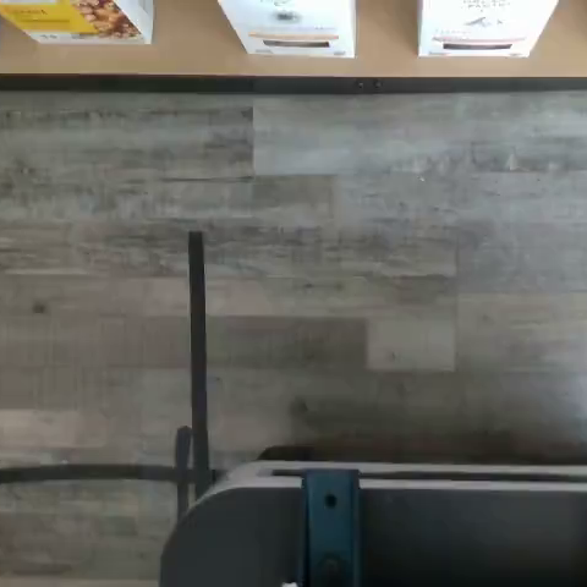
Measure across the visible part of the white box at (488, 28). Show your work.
Physical size ≈ 11.8 cm
Edge pixels: (420, 28), (543, 28)
Apparent size = 543 - 420 = 123 px
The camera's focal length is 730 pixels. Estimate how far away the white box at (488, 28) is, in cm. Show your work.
Distance from the camera = focal length · physical size / apparent size = 730 · 11.8 / 123 = 70.0 cm
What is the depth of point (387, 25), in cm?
81.7
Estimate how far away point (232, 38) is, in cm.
82.6
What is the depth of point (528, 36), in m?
0.736
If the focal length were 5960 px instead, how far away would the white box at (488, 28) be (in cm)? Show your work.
Distance from the camera = focal length · physical size / apparent size = 5960 · 11.8 / 123 = 571.8 cm
